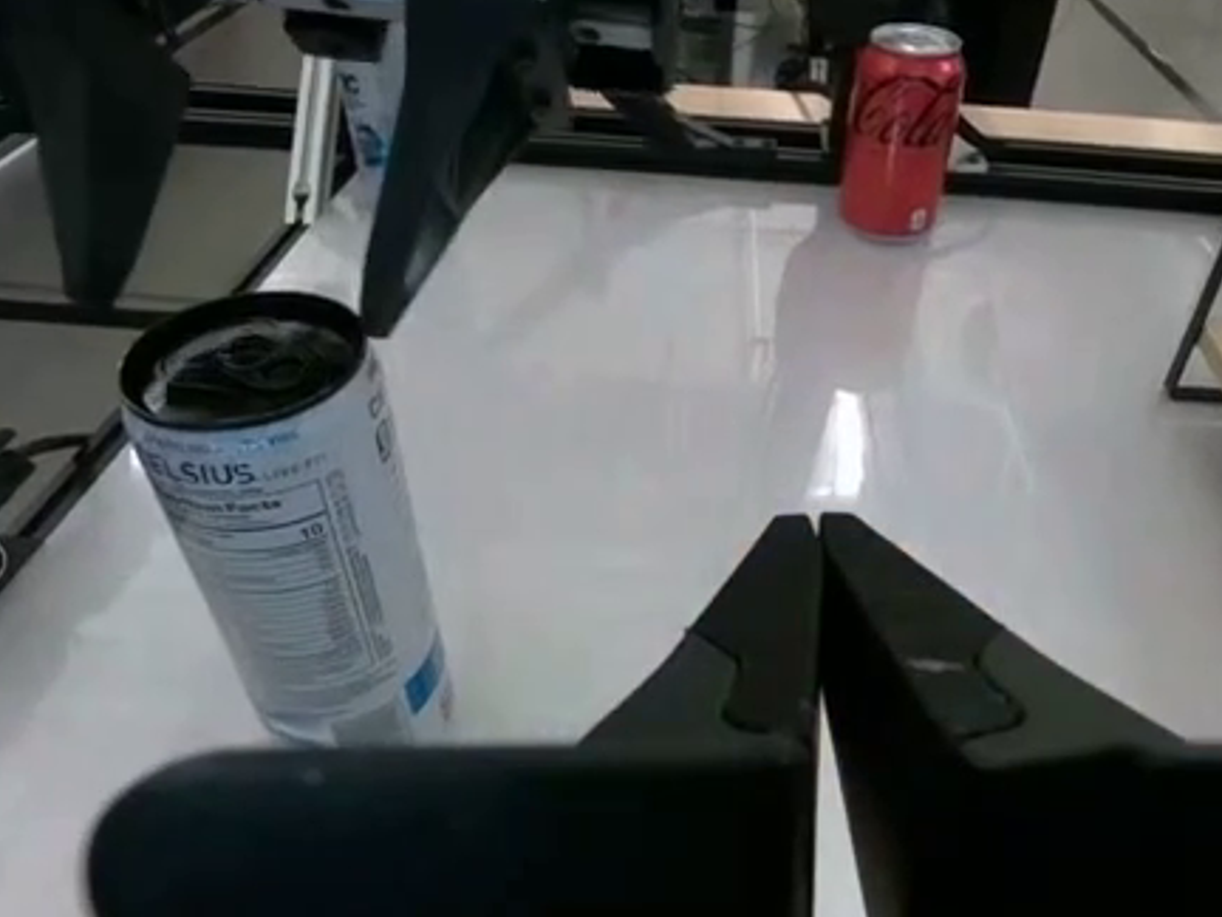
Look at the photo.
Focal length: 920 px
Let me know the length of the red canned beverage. close to 13.1 cm
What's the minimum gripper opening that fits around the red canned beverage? It measures about 6.2 cm.
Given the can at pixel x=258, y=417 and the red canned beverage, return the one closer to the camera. The closer one is the can.
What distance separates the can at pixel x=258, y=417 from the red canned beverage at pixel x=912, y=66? Estimated: 45.2 cm.
